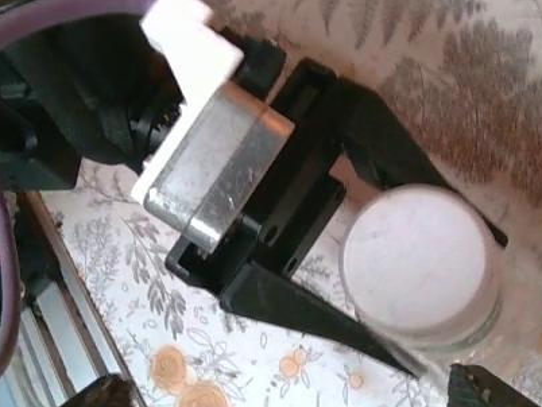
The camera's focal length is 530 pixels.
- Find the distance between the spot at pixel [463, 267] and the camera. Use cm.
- about 12cm
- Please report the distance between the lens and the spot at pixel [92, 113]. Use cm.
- about 21cm
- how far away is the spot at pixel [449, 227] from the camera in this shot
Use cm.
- about 13cm
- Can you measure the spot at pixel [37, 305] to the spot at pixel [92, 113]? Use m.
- about 0.26m
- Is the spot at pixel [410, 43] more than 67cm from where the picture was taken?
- no
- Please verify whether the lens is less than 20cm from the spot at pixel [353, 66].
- no
